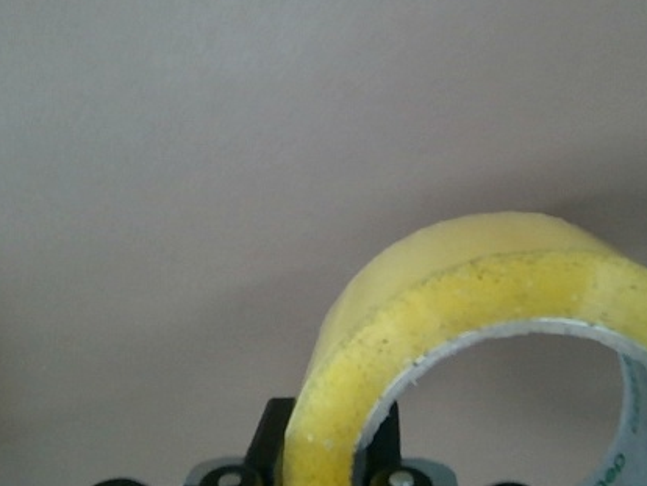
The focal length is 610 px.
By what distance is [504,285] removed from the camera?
0.123 metres

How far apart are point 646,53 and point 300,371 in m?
0.230

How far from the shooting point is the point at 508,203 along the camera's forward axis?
0.287 meters

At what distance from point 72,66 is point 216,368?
0.175 m

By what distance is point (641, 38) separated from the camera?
0.258 meters

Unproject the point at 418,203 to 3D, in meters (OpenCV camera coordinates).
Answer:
(0.047, -0.019, 0.296)

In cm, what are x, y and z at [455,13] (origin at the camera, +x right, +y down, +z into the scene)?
(6.2, -10.7, 27.3)

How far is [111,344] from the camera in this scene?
34.8 centimetres

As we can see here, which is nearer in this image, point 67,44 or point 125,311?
point 67,44

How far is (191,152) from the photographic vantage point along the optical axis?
315mm

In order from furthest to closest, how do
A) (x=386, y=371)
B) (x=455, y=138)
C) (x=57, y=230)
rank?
(x=57, y=230) > (x=455, y=138) > (x=386, y=371)

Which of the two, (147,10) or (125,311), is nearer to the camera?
(147,10)

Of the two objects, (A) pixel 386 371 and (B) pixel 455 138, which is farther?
(B) pixel 455 138

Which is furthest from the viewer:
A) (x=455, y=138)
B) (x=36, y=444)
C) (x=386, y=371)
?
(x=36, y=444)

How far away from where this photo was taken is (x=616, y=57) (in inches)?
10.31

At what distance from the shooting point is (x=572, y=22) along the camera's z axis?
0.863 feet

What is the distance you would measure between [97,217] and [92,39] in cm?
9.2

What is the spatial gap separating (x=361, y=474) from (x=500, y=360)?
187 millimetres

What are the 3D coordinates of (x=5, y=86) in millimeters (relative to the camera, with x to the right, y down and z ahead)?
(-166, -82, 326)

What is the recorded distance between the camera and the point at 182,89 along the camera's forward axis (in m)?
0.309

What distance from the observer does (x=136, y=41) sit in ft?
1.008

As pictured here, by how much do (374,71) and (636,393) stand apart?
184 mm

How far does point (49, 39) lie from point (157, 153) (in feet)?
0.261
